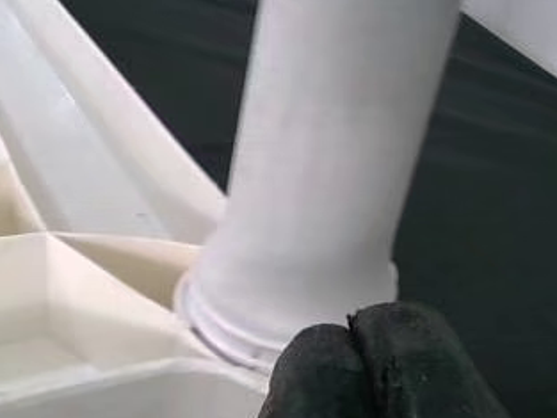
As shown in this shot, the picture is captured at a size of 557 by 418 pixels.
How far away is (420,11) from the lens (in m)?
0.127

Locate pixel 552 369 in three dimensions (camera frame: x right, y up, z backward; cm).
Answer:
(8.8, -5.2, -22.8)

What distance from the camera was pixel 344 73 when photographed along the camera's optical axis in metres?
0.131

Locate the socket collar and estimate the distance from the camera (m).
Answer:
[226, 333], 0.156 m

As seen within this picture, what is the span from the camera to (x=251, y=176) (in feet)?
0.484

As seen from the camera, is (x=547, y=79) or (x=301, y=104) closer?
(x=301, y=104)

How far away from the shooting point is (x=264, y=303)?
153mm

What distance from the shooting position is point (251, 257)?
0.496 feet

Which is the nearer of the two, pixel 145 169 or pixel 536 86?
pixel 145 169

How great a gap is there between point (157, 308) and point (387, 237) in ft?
0.175

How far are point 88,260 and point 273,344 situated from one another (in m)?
0.049

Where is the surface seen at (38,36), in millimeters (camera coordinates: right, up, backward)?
(-114, 81, -359)

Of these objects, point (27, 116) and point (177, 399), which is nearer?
point (177, 399)

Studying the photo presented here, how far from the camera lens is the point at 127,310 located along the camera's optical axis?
16.6 centimetres

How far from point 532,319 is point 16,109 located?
21.4cm

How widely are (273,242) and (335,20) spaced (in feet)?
0.149

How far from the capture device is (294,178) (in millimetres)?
141

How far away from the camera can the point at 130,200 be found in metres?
0.256
